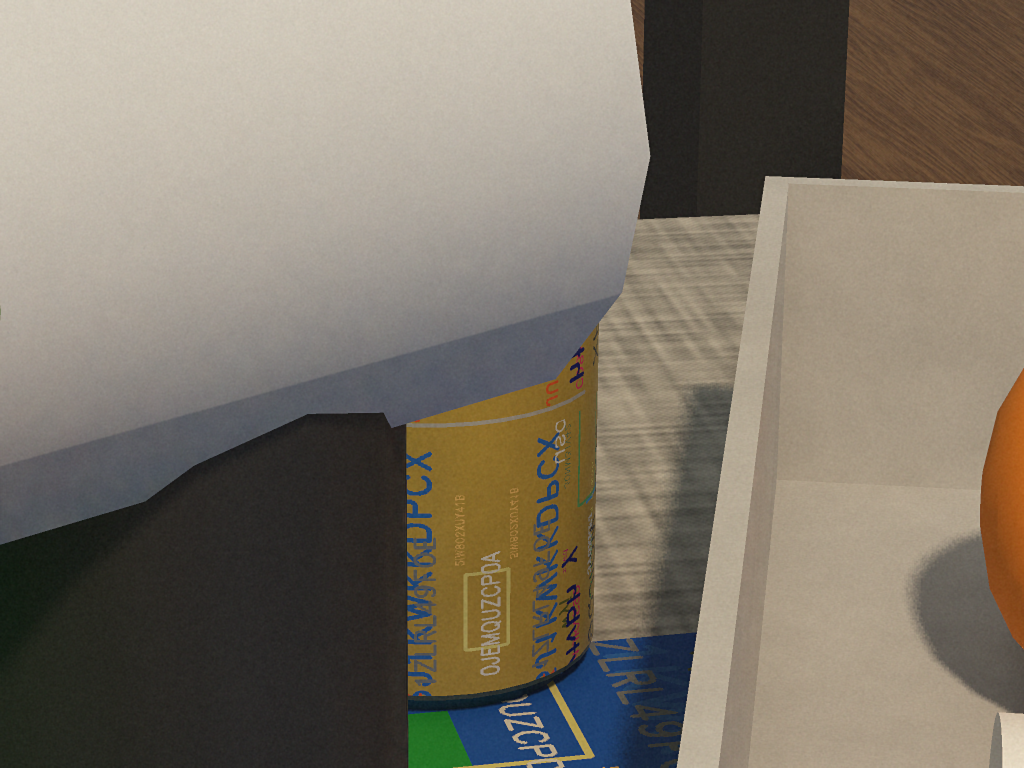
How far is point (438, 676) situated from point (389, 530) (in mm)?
260

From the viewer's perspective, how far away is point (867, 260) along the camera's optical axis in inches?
25.60

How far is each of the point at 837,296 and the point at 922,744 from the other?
142 mm

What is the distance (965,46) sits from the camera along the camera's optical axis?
4.021m

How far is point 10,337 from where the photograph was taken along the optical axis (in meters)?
0.245

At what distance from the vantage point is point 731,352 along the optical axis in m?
0.767

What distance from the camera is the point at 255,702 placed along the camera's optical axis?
0.288m

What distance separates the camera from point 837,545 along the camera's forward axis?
63.4 cm

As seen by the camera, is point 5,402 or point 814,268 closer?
point 5,402

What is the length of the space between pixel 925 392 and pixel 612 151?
1.250 feet

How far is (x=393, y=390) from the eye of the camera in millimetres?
288

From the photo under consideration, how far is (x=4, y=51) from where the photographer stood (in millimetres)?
245

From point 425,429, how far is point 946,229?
0.163m

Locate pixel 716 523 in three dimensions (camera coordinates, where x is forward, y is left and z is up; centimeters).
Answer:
(45.7, -3.3, -2.2)

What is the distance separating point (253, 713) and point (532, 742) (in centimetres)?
26.5

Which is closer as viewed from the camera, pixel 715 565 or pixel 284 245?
pixel 284 245

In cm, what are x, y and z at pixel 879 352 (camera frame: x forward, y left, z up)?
(65.7, -8.4, 0.7)

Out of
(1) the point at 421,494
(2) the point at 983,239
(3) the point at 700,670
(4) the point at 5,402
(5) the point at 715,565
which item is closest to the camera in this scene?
(4) the point at 5,402

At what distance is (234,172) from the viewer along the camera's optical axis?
25.8 centimetres

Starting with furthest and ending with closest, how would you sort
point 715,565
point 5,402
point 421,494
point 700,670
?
point 421,494 > point 715,565 > point 700,670 > point 5,402

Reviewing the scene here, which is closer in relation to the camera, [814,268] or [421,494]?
[421,494]

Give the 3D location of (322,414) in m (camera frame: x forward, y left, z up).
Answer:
(0.283, 0.019, -0.003)

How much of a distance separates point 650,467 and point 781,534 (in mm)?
57
